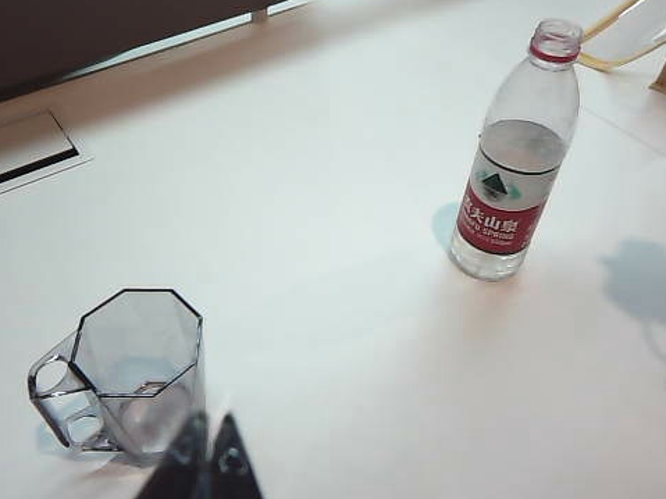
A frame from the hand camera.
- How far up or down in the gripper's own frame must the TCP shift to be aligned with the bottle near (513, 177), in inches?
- down by 5.5 inches
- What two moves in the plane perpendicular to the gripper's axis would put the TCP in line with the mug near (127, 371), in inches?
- left by 4.0 inches, then down by 10.3 inches
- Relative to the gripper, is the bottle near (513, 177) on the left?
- no
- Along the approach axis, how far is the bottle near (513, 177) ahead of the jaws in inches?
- 13.6 inches
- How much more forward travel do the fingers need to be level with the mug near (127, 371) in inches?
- 10.6 inches
